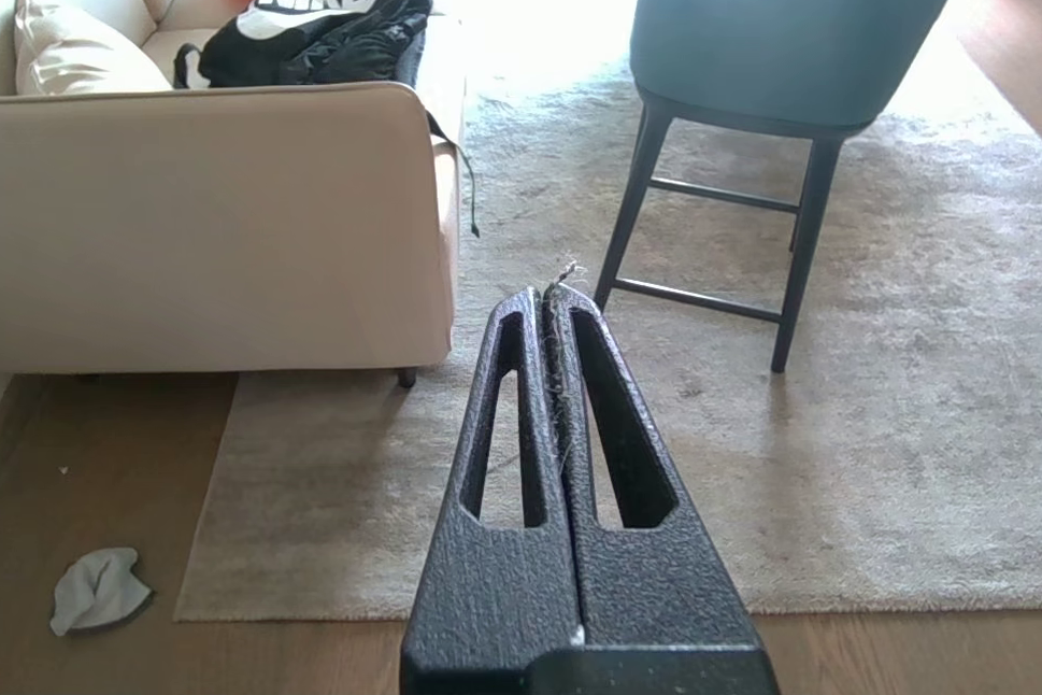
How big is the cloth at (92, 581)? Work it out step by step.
Physical size ≈ 11.9 cm
Edge pixels: (85, 554), (105, 626)
Size in the image = √((105 - 85)² + (626 - 554)²) = 75 px
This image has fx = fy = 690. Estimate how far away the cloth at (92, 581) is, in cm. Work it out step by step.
Depth = focal length · physical size / size in the image = 690 · 11.9 / 75 = 109.5 cm
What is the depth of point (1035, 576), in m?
1.098
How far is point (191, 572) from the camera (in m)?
1.133
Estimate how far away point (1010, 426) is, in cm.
126.4
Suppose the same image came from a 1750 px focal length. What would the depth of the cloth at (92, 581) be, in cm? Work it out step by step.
Depth = focal length · physical size / size in the image = 1750 · 11.9 / 75 = 277.7 cm
